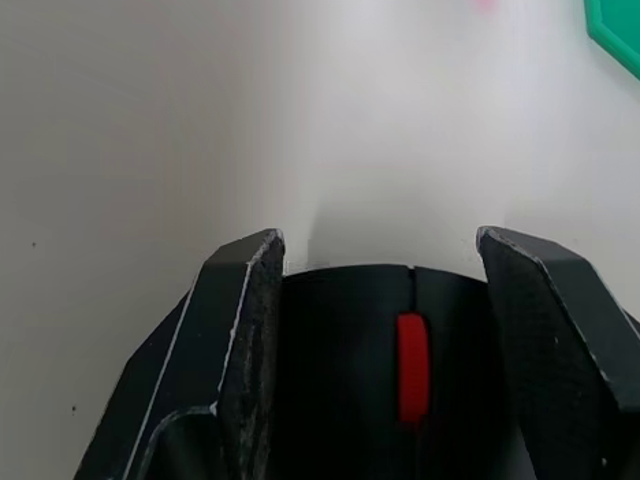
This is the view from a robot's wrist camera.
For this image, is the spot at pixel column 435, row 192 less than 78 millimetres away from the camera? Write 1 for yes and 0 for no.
0
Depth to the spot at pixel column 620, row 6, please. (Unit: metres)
Roughly 0.112 metres from the viewpoint.
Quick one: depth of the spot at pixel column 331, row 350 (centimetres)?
Maybe 9.1 centimetres.
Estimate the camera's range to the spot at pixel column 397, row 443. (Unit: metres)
Roughly 0.085 metres.
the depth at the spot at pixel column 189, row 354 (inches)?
The camera is 2.5 inches from the spot at pixel column 189, row 354.
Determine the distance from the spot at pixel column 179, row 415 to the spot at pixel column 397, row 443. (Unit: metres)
approx 0.041 metres
